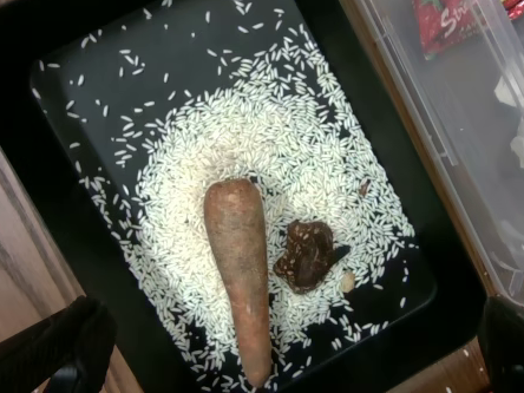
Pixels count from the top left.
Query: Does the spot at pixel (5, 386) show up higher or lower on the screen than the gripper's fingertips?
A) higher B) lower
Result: B
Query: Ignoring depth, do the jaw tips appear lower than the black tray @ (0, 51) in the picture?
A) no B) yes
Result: B
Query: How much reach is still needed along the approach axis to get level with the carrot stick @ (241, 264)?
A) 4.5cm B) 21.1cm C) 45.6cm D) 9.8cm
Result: D
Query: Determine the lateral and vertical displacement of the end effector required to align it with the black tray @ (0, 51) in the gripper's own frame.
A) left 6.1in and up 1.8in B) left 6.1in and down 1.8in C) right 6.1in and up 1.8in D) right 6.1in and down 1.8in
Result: A
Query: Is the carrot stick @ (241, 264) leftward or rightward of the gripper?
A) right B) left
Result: B
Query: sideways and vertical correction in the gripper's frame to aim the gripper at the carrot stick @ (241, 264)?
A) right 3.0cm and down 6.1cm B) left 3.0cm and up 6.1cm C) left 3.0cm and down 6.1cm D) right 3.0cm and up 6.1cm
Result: C
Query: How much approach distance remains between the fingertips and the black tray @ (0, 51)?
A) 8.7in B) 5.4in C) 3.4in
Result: B
